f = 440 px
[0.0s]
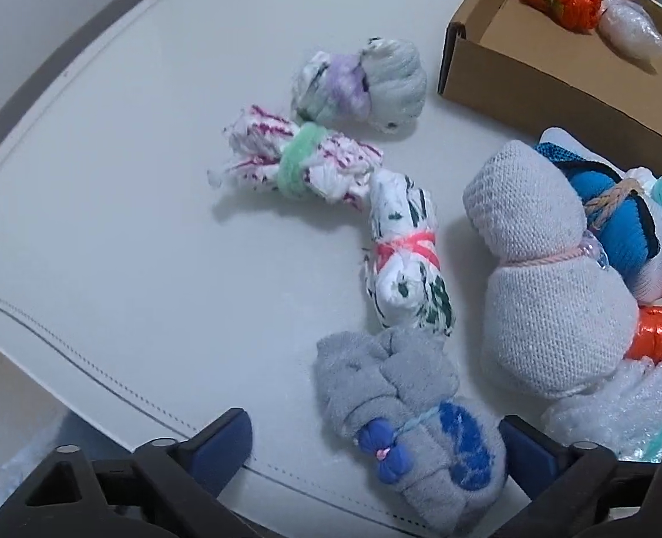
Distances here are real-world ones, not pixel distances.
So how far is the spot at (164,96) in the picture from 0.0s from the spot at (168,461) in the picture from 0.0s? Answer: 21.1 cm
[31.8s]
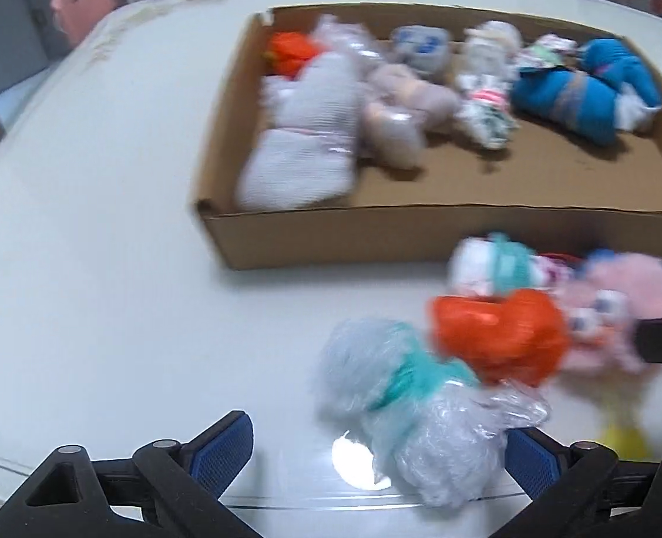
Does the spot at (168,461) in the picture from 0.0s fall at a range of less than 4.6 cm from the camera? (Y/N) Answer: N
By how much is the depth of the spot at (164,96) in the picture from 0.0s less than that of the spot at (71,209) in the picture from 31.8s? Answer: 4.2 cm
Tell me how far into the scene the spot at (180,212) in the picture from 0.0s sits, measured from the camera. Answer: 19.2 cm
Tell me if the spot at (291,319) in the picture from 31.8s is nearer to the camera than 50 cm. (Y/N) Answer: Y
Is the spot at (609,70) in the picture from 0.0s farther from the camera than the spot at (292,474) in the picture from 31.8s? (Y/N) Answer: Y
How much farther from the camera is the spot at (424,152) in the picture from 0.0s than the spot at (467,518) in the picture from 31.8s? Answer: 5.2 cm
